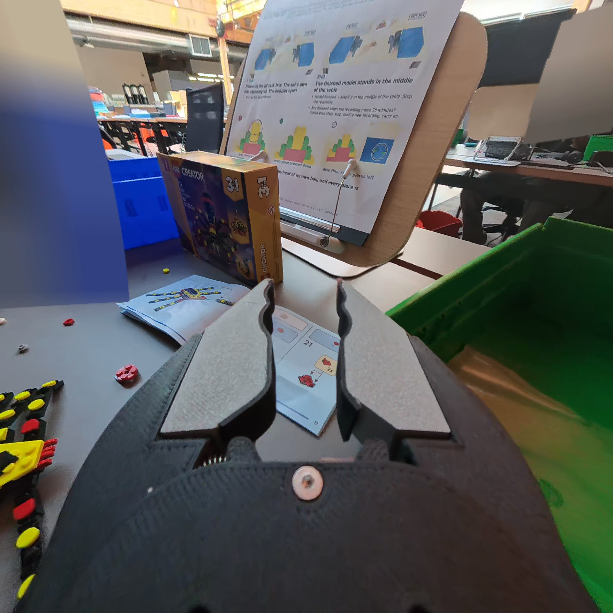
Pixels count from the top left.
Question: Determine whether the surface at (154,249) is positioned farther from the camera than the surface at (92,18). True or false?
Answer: false

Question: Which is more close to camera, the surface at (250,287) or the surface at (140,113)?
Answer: surface at (250,287)

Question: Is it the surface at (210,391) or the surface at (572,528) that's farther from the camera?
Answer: surface at (572,528)

